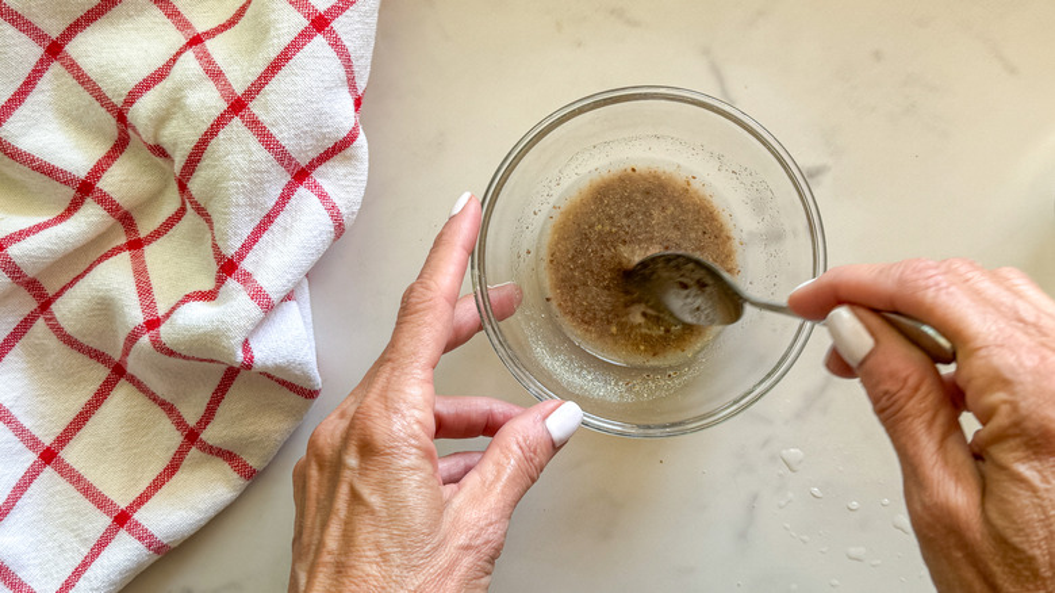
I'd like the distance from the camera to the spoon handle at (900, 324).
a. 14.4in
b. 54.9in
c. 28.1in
a.
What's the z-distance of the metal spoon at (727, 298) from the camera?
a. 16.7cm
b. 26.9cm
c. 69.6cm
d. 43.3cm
d.
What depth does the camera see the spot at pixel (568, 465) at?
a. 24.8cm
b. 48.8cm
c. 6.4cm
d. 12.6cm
b.
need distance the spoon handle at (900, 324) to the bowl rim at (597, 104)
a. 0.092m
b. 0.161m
b.
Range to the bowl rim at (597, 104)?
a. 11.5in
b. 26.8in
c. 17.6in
c.
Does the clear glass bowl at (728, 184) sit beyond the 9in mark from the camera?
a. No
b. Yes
b.
